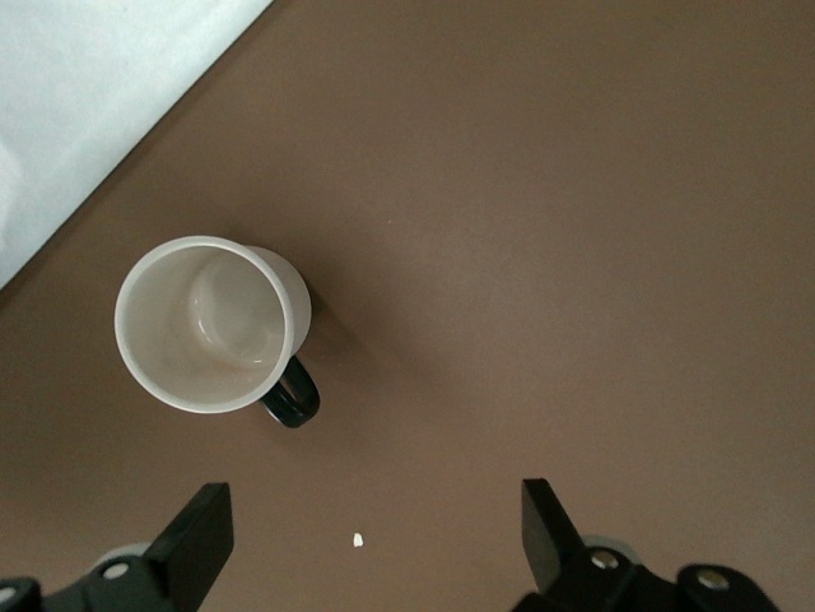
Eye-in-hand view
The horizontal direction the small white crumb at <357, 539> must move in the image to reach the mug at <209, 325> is left.
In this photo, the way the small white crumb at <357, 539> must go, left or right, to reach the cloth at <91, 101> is left.
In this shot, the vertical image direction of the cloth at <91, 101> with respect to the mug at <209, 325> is up.
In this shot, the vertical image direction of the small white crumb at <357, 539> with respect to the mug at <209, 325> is down.
